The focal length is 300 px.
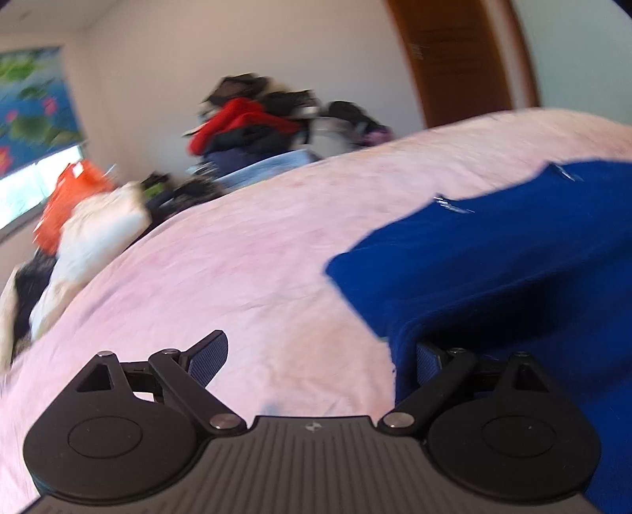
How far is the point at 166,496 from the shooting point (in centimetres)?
3.4

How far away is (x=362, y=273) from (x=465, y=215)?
0.408 feet

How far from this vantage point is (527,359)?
0.076 meters

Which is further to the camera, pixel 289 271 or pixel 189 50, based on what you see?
pixel 189 50

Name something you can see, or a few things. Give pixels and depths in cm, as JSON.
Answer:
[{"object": "pink bedspread", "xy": [245, 253], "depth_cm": 35.9}, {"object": "orange bag", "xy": [66, 197], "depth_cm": 76.1}, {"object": "blue knit sweater", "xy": [493, 253], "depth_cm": 18.9}, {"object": "wooden door", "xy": [462, 59], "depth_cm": 175.3}]

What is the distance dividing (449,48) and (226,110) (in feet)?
5.964

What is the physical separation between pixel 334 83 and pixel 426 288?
91.49 inches

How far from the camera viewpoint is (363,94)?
204.4 cm

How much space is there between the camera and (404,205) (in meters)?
0.335

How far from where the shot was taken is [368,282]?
216mm

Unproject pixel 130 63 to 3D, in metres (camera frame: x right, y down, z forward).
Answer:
(-1.735, -1.903, 1.917)

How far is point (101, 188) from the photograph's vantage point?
0.799 m

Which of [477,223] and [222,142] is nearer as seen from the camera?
[477,223]

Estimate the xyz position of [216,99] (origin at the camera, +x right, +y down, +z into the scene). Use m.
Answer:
(-0.645, -1.098, 1.695)

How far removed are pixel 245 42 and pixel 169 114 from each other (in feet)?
3.055

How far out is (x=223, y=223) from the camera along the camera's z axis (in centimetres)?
50.2

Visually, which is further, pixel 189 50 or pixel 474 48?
pixel 189 50

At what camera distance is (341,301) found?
22.8 centimetres
